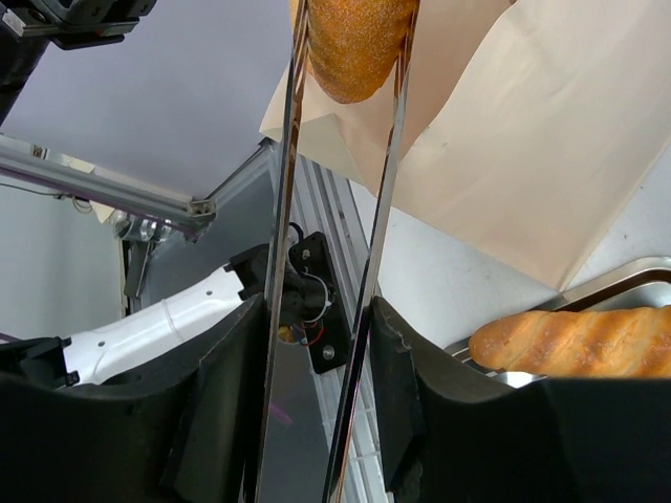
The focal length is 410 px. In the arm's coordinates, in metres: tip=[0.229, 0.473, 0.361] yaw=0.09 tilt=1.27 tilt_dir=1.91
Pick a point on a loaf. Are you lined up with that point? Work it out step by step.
Loaf: at (625, 343)
Spot straight below the gripper: (527, 351)
Offset right in the picture: about 0.076 m
Offset up in the picture: about 0.003 m
Picture right, in the arm's axes = (cos(yaw), sin(yaw)) = (cos(0.09), sin(0.09)) = (0.996, 0.090)
Picture up, in the arm's axes = (-sin(yaw), cos(yaw)) = (-0.090, 0.996)
Move = offset right * picture right + offset up * picture up = 0.076 * (0.996, 0.090) + 0.003 * (-0.090, 0.996) = (0.075, 0.010) m
Goal = tip + move = (0.229, 0.473) + (0.075, 0.010) = (0.304, 0.483) m
Distance to move = sqrt(0.075^2 + 0.010^2) = 0.076 m
Lined up (within 0.02 m)? 0.076 >= 0.02, so no
